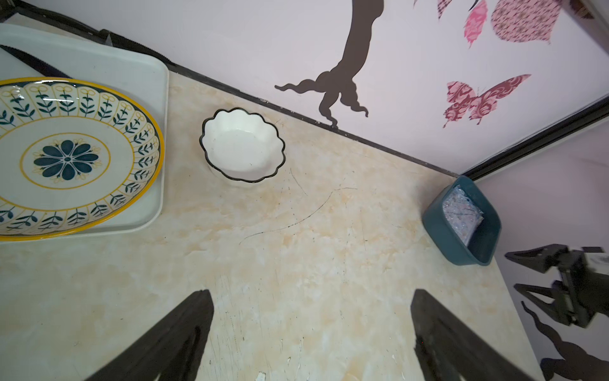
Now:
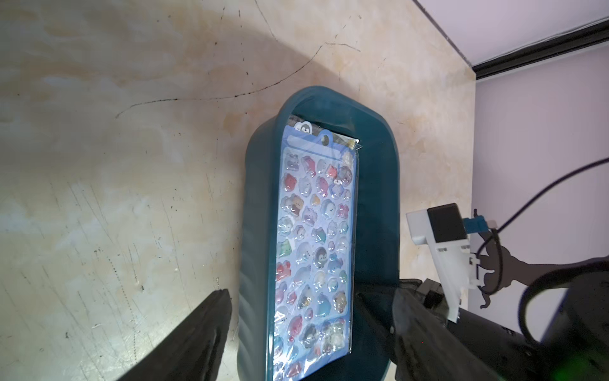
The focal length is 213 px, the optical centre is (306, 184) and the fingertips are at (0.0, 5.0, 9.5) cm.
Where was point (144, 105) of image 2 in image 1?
[249, 237]
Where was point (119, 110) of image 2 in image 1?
[240, 241]
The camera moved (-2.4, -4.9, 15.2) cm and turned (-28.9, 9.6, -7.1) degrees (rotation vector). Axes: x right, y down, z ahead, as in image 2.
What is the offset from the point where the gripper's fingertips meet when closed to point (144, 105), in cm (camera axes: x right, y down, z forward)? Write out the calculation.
Match in image 1: (249, 237)
Lens distortion: small
Corrected for the turn = (249, 237) rotated by (28.9, -9.6, 7.1) degrees = (207, 116)
Disparity in x = 207 - 144 = 63 px
Pixels from centre = 207 - 306 = -99 px
Depth = (focal length * move right - pixels from centre * move ahead) / disparity = (213 * (-2.4) - (-99) * 15.2) / 63 = (-511.2 - (-1504.8)) / 63 = 993.6 / 63 = 15.8 cm
Right of the camera ≈ -12.1 cm
Down from the camera ≈ -5.5 cm
From the fingertips = (right, down, depth) - fingertips = (-12.1, -5.5, 15.8) - (0.0, 5.0, 9.5) = (-12.1, -10.5, 6.3) cm
Would the fingertips close on that exact spot? no
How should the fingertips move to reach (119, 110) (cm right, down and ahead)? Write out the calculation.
Match in image 1: (240, 241)
Lens distortion: small
Corrected for the turn = (240, 241) rotated by (28.9, -9.6, 7.1) degrees = (197, 120)
Disparity in x = 197 - 119 = 78 px
Pixels from centre = 197 - 306 = -109 px
Depth = (focal length * move right - pixels from centre * move ahead) / disparity = (213 * (-2.4) - (-109) * 15.2) / 78 = (-511.2 - (-1656.8)) / 78 = 1145.6 / 78 = 14.7 cm
Right of the camera ≈ -12.9 cm
Down from the camera ≈ -4.8 cm
From the fingertips = (right, down, depth) - fingertips = (-12.9, -4.8, 14.7) - (0.0, 5.0, 9.5) = (-12.9, -9.8, 5.2) cm
Would the fingertips close on that exact spot? no
